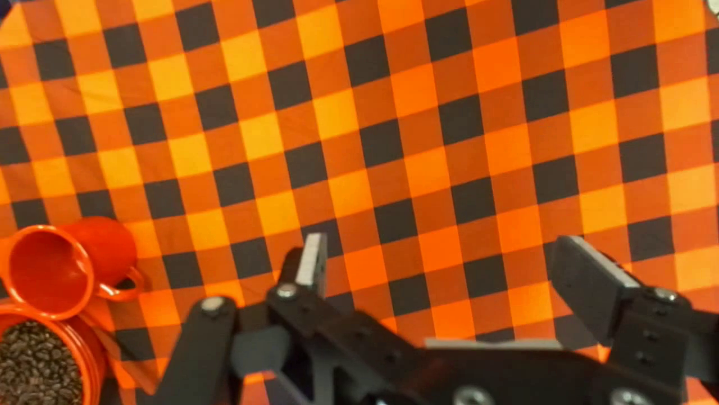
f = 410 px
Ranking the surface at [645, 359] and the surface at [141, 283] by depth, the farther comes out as the surface at [141, 283].
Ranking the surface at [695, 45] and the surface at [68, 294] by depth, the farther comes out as the surface at [68, 294].
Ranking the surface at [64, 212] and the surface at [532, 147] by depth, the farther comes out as the surface at [64, 212].
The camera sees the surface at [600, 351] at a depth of 42.5 cm.
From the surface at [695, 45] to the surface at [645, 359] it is 41.5 cm.
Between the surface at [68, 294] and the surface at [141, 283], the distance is 6.9 cm.
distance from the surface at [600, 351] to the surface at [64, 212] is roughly 59.6 cm
